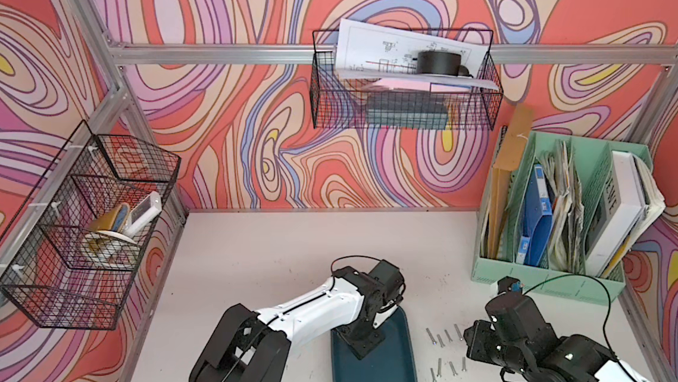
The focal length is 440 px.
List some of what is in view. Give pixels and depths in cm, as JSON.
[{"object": "stack of magazines", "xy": [569, 254], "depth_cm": 99.8}, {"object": "blue folder", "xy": [540, 213], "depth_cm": 91.9}, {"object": "white book", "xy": [627, 201], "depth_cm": 87.3}, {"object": "tape rolls in basket", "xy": [118, 223], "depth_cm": 76.4}, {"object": "green file organizer", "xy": [534, 232], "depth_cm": 95.6}, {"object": "brown folder", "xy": [515, 135], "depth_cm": 89.4}]
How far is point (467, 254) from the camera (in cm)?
113.0
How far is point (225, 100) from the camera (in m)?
1.014
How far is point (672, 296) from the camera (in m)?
0.969
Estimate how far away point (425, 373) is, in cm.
92.8
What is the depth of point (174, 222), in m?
1.246
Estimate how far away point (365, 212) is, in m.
1.261
